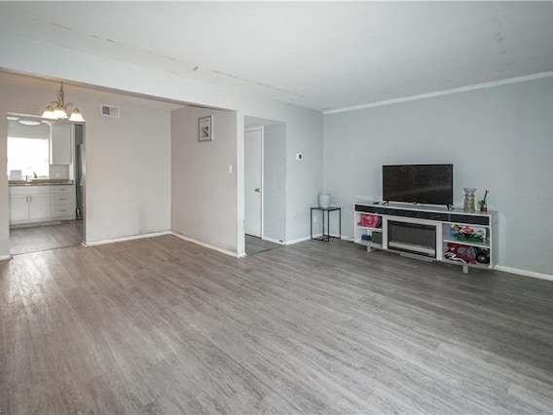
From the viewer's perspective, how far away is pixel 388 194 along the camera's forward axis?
493 cm

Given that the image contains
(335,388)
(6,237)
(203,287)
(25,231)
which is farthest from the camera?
(25,231)

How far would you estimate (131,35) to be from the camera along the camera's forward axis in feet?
8.92

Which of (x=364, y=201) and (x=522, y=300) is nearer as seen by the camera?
(x=522, y=300)

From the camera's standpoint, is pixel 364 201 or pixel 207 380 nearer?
pixel 207 380

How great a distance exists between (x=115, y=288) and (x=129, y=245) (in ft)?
6.87

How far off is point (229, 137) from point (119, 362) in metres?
3.40

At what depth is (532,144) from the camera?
12.3 feet

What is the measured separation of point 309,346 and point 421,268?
8.29 ft

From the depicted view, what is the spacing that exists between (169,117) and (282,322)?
5144 millimetres

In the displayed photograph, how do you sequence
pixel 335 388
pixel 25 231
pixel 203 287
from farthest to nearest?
pixel 25 231 > pixel 203 287 > pixel 335 388

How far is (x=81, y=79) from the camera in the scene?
10.3ft

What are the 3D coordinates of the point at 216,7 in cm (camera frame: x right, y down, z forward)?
(-44, -147, 223)

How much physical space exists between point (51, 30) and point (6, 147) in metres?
2.76

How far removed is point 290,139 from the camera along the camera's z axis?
5.41 m

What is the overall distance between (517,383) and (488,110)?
351 centimetres

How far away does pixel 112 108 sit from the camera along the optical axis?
5445mm

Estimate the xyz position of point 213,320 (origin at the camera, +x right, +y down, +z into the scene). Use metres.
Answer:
(-0.55, 1.00, 2.68)

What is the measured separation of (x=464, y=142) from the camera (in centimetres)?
429

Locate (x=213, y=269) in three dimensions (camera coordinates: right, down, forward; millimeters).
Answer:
(-850, 837, 4113)

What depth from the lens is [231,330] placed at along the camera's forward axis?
252 cm

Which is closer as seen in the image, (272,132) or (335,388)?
(335,388)

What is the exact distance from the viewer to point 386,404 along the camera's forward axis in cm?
171
